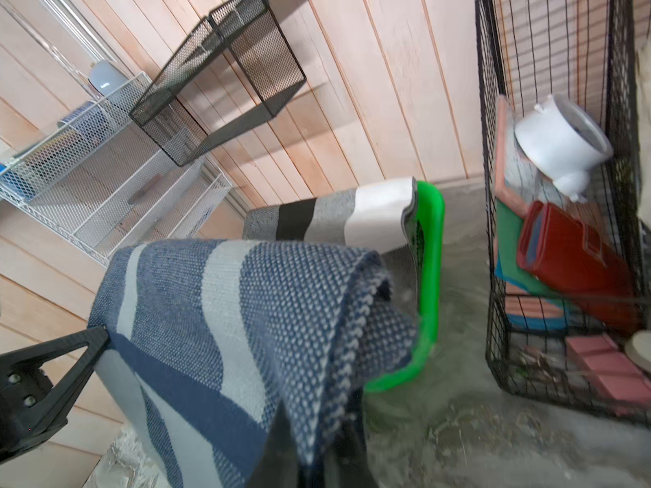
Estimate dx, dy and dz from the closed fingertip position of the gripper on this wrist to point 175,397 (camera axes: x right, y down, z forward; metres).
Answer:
(-0.100, 0.048, 0.088)

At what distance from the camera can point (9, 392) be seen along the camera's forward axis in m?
0.192

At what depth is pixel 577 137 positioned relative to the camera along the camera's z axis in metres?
0.293

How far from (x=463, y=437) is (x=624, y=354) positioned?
147 millimetres

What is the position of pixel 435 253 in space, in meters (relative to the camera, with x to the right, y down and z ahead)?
(0.119, 0.010, 0.304)

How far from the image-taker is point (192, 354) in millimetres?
161

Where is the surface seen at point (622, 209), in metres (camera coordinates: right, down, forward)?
(0.323, -0.035, 0.309)

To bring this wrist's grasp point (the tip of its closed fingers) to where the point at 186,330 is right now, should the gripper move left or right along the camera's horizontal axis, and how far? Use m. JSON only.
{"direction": "left", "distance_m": 0.082}

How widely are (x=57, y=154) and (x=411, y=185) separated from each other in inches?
23.58

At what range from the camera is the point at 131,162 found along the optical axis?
632mm

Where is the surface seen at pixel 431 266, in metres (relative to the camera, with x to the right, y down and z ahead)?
(0.113, 0.022, 0.296)

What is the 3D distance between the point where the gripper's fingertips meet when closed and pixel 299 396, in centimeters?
2.5

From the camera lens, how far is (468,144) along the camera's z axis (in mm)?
471

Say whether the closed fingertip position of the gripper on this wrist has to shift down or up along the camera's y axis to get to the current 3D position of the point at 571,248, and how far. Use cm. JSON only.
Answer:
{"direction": "up", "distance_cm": 4.6}

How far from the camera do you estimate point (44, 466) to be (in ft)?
1.698

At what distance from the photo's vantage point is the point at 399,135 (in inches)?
20.25

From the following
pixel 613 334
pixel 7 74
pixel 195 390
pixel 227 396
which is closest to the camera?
pixel 227 396

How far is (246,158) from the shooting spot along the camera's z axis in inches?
28.78

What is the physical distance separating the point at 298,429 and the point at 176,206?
745 mm

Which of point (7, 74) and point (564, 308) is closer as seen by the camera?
point (564, 308)

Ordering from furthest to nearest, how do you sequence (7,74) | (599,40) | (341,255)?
(7,74), (599,40), (341,255)

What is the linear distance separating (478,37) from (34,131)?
76.2 centimetres

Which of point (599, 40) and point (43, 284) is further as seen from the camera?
point (43, 284)

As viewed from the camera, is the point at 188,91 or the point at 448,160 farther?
the point at 188,91

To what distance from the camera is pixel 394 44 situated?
415mm

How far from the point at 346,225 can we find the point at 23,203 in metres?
0.530

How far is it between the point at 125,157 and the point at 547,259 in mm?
789
